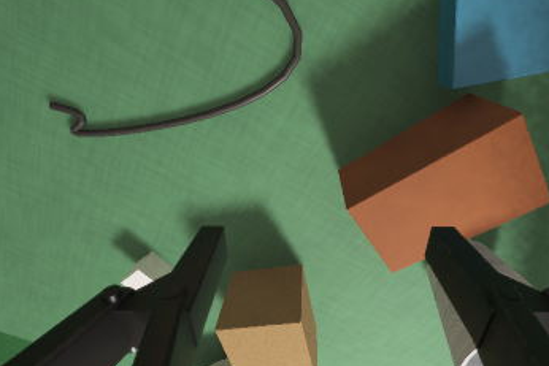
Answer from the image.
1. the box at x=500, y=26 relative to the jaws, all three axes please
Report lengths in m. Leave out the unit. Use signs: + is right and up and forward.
0.110, 0.073, 0.117
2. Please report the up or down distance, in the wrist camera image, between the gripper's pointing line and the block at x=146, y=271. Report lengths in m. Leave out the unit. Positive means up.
-0.133
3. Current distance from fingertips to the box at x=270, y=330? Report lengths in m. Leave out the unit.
0.175
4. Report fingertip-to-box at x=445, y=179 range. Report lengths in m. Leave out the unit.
0.115
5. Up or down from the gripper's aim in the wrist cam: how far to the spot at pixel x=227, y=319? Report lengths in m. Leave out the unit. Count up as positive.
-0.152
